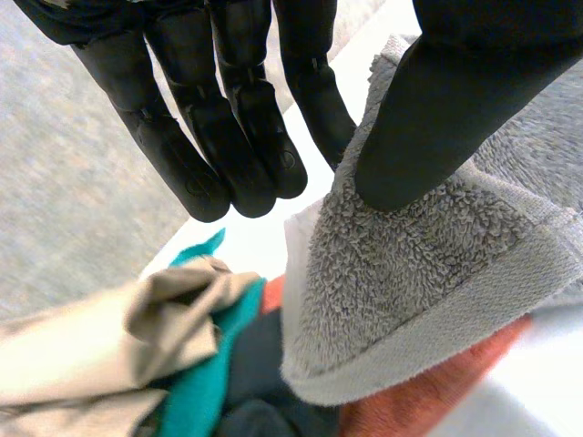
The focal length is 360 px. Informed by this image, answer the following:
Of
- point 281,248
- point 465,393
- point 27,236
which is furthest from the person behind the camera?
point 27,236

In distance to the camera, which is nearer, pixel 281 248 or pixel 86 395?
pixel 86 395

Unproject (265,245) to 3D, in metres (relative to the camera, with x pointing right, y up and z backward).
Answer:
(-0.033, -0.030, -0.445)

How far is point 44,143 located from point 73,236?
0.148m

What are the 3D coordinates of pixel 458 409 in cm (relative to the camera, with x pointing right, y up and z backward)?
(9.3, -10.5, -19.9)

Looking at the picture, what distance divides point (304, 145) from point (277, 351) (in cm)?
37.1

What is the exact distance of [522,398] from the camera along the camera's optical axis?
0.190 m

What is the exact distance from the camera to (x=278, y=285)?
340 mm

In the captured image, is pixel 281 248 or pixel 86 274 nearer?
pixel 281 248

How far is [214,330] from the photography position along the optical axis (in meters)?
0.284

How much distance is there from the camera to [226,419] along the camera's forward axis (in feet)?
0.710

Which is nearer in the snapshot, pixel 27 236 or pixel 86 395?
pixel 86 395

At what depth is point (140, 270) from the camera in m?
0.633

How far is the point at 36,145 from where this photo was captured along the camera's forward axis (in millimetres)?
511

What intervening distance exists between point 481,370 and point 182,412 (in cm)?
18.8

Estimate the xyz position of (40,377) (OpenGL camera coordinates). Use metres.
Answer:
(-0.152, -0.094, -0.214)

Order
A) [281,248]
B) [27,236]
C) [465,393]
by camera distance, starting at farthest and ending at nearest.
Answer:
[27,236] > [281,248] > [465,393]

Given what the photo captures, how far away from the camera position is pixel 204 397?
236mm

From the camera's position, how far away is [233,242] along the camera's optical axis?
0.490 meters

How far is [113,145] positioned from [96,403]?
0.438 metres

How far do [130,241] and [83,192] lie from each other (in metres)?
0.109

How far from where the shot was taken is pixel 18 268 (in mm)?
545

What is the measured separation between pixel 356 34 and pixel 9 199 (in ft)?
2.177
